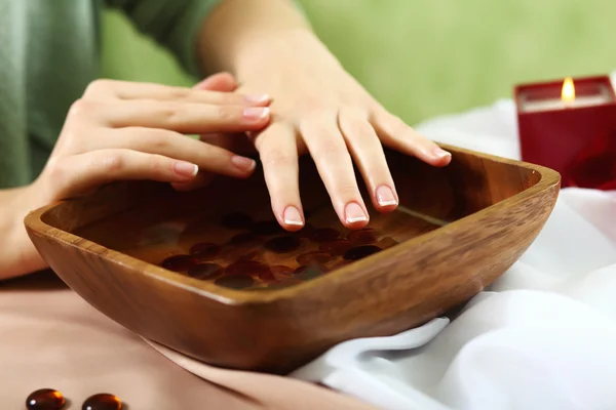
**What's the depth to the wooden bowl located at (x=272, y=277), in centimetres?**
59.9cm

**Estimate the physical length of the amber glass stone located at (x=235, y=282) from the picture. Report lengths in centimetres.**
2.3cm

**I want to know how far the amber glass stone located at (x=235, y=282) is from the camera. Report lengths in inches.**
23.3in

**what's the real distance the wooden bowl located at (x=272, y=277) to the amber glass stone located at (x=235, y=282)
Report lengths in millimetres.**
22mm

